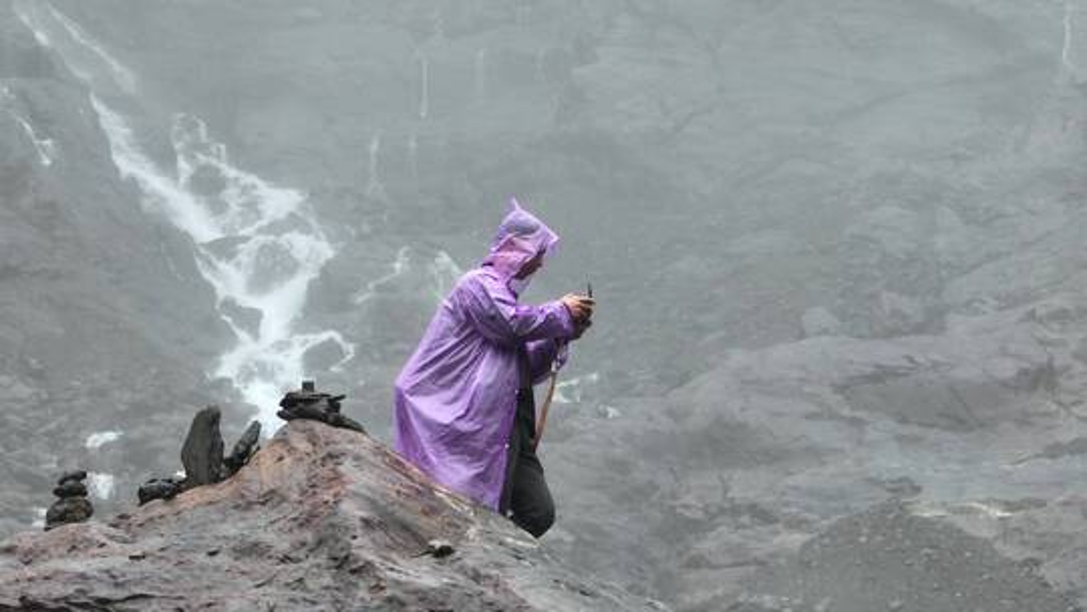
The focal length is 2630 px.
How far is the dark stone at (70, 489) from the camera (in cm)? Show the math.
Edge pixels: (52, 490), (87, 488)
Actual span ≈ 16.4 cm
Span in the image = √((87 - 52)² + (490 - 488)²) = 35 px
Depth = focal length · actual span / span in the image = 2630 · 16.4 / 35 = 1232.3 cm
